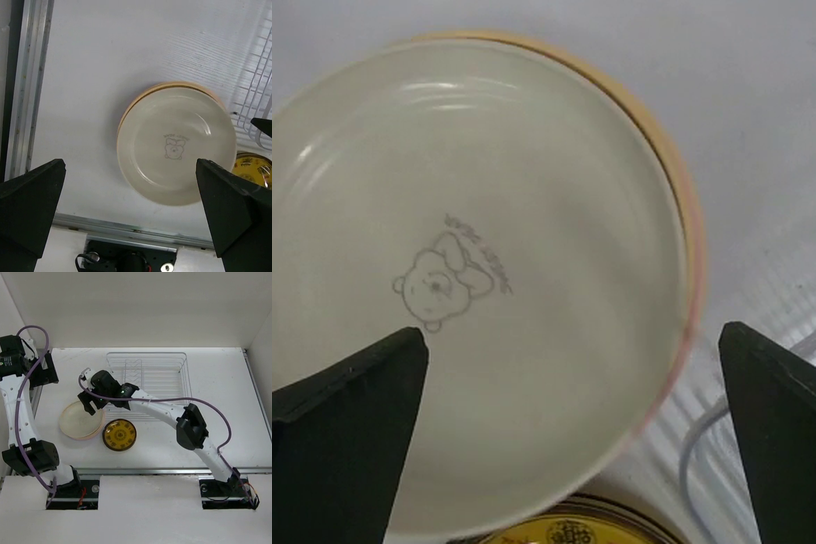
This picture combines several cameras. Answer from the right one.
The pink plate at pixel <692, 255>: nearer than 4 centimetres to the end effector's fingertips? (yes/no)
no

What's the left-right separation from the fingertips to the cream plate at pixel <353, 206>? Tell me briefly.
10.4 centimetres left, roughly.

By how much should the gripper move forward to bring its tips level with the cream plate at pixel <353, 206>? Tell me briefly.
Around 10.5 centimetres forward.

